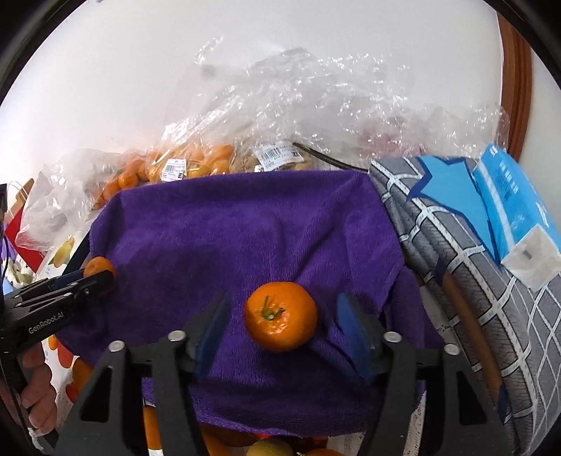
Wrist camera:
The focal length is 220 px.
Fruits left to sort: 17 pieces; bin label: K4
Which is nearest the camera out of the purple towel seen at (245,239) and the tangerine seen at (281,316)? tangerine
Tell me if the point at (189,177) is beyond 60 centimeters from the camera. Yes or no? no
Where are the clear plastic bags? The clear plastic bags are behind the purple cloth.
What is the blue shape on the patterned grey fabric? Star
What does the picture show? A black gripper reaches over a purple cloth with an orange fruit on it, with bagged fruit behind and a patterned grey fabric to the right.
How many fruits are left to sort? There are 17 pieces left to sort.
